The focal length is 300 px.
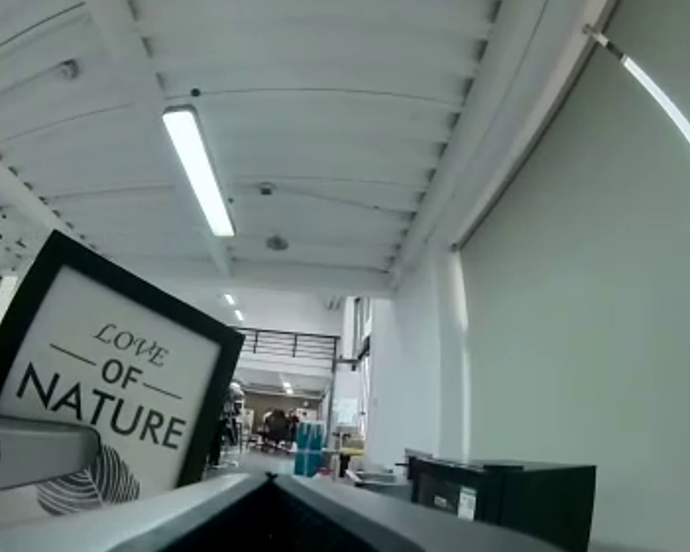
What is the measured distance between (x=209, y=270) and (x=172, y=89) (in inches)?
87.94

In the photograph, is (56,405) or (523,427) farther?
(523,427)

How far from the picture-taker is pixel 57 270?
0.122m

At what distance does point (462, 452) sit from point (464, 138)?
1979mm

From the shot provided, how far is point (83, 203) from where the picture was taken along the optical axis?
237.6cm

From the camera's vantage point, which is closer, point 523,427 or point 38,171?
point 523,427

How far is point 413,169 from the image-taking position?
2.288m

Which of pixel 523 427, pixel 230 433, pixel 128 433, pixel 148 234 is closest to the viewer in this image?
pixel 128 433

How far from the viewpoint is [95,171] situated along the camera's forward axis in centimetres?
205.4

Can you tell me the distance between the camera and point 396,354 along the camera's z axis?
10.335 ft

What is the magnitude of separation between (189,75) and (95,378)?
6.754 feet

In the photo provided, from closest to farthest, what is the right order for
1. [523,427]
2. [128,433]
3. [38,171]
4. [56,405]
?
1. [56,405]
2. [128,433]
3. [523,427]
4. [38,171]

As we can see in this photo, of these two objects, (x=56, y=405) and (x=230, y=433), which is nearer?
(x=56, y=405)

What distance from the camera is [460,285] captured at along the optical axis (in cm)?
236.5

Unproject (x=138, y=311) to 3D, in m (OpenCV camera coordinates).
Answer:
(-0.129, 0.019, 0.157)

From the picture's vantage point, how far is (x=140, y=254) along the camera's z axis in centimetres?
331.9

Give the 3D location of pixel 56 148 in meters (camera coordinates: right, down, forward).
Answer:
(-2.320, -1.241, 1.733)

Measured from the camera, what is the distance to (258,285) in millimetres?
3443

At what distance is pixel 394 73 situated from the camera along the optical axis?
1636 millimetres

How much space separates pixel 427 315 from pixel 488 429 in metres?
1.025

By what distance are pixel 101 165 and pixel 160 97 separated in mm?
1068

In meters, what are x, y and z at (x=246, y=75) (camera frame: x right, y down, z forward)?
(-0.518, -1.221, 1.590)

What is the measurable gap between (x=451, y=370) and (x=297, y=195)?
182.8 centimetres
